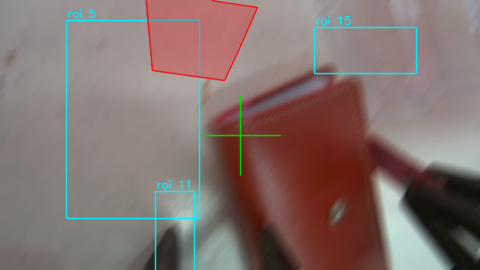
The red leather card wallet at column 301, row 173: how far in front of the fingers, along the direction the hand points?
16 millimeters
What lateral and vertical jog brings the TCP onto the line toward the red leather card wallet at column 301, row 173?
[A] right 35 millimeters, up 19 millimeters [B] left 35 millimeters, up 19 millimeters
[A]
